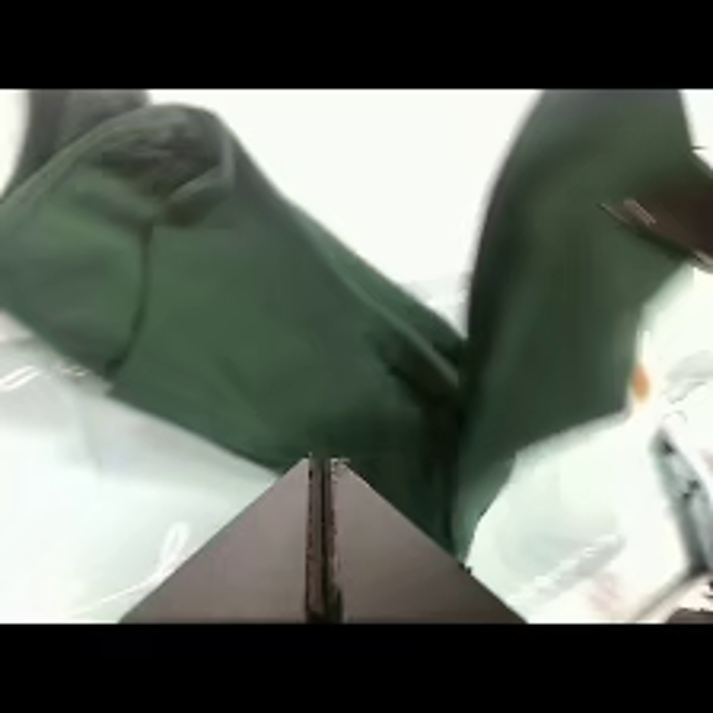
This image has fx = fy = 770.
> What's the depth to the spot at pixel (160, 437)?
Close to 400 millimeters.
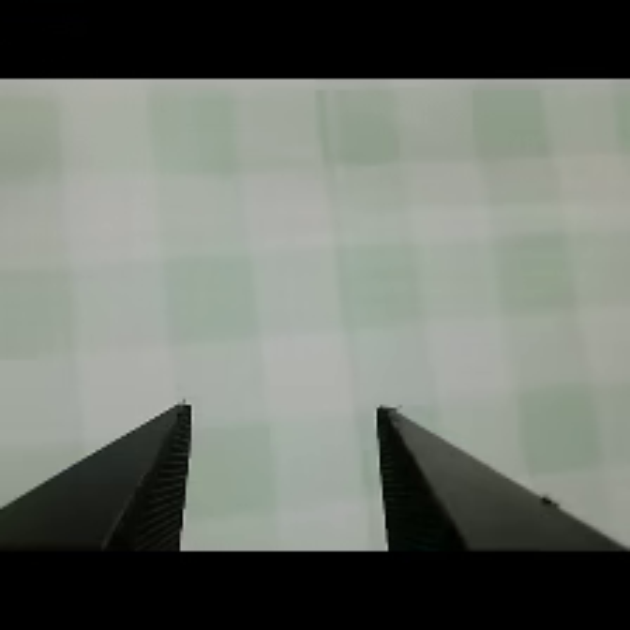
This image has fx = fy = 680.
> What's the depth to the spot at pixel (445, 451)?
Close to 97 millimeters.
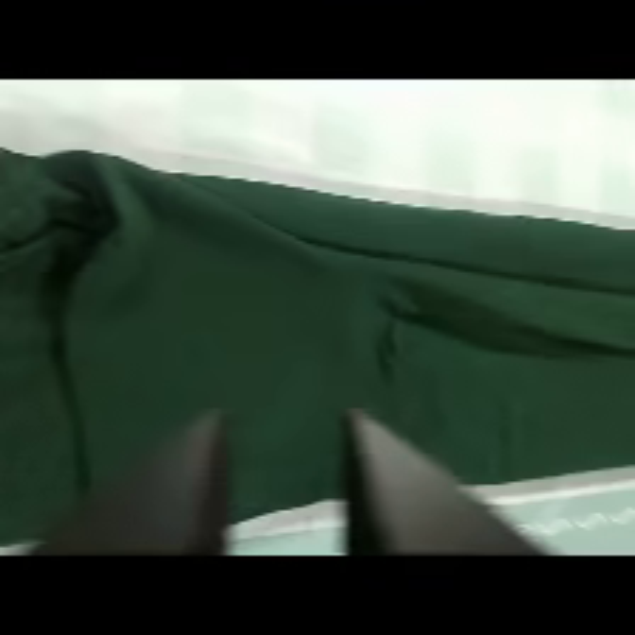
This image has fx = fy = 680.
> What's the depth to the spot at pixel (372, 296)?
Close to 380 millimeters.
